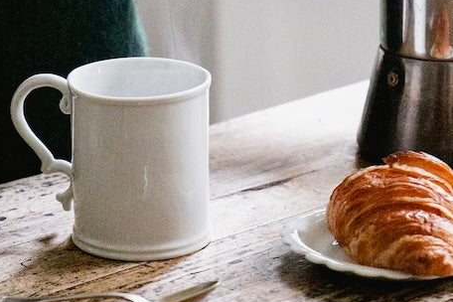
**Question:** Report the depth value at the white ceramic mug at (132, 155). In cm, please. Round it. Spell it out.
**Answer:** Ninety-six centimetres

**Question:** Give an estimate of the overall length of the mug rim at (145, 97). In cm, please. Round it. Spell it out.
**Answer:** Eight centimetres

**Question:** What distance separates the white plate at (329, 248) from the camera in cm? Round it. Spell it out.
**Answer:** Ninety-eight centimetres

